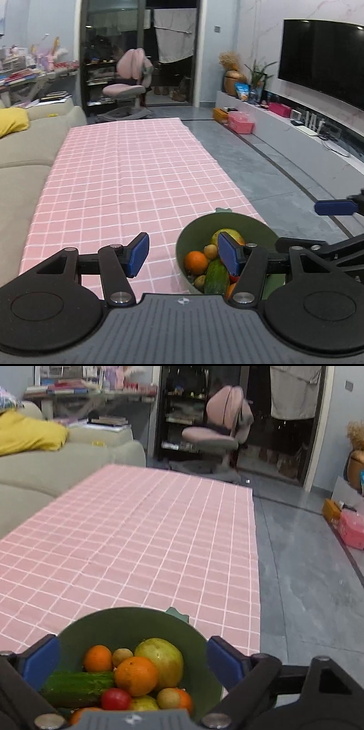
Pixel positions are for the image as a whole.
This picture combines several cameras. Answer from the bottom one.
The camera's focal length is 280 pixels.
pixel [83, 436] or the green bowl located at [127, 624] nearer camera: the green bowl located at [127, 624]
pixel [215, 574] or pixel [327, 549] nearer camera: pixel [215, 574]
pixel [61, 388] or pixel [317, 630] nearer camera: pixel [317, 630]
pixel [104, 526] or pixel [262, 408] nearer camera: pixel [104, 526]
